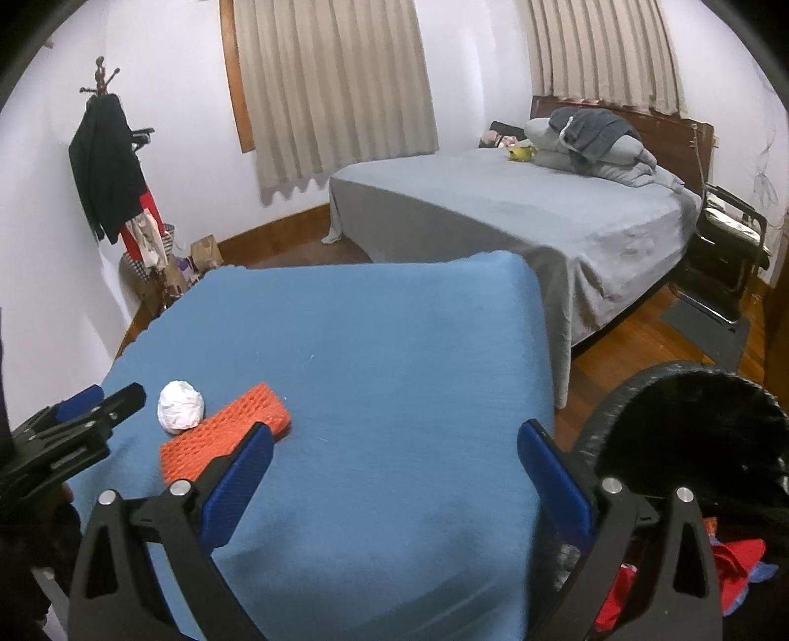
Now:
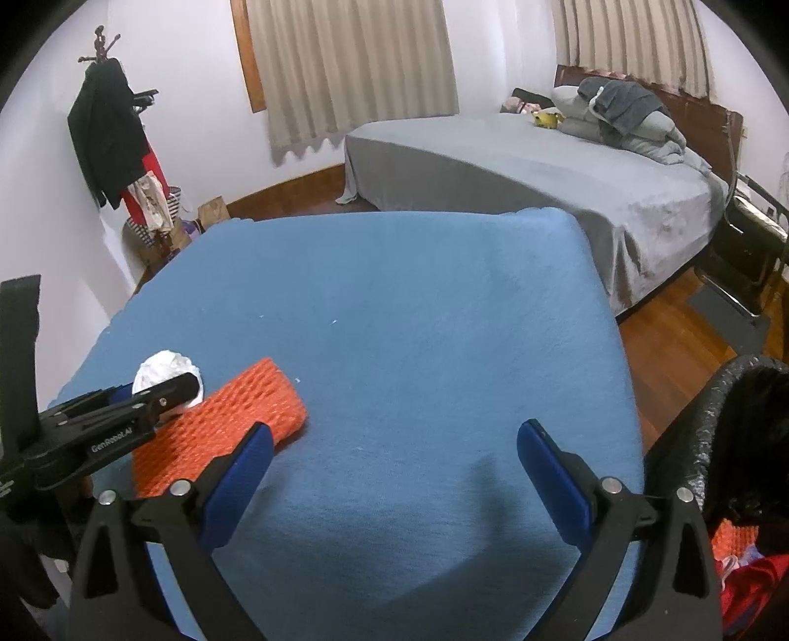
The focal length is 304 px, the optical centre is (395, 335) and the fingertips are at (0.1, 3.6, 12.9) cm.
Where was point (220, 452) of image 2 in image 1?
[220, 453]
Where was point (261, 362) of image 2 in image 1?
[259, 385]
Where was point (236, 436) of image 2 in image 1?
[237, 438]
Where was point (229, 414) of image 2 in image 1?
[237, 421]
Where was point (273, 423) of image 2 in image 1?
[269, 423]
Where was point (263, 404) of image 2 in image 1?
[260, 413]
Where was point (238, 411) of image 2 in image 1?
[243, 419]
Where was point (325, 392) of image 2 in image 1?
[308, 406]
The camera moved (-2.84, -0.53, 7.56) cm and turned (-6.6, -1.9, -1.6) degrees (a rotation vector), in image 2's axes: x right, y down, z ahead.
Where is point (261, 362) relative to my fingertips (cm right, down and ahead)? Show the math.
In image 1: (259, 385)
Lens distortion: too large to triangulate
Estimated depth ≈ 18.6 cm
Right of the camera ≈ -8.8 cm
Down from the camera ≈ 1.8 cm
From the fingertips = (right, down, depth) - fingertips = (-8.8, 1.8, 18.6) - (0.1, 3.6, 12.9) = (-8.9, -1.8, 5.7) cm
Would closing now pinch that exact spot? no
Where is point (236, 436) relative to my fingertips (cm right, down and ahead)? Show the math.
In image 1: (237, 438)
Lens distortion: too large to triangulate
Estimated depth ≈ 15.1 cm
Right of the camera ≈ -9.1 cm
Down from the camera ≈ 5.8 cm
From the fingertips = (right, down, depth) - fingertips = (-9.1, 5.8, 15.1) - (0.1, 3.6, 12.9) = (-9.2, 2.2, 2.2) cm
Would closing now pinch that exact spot? no
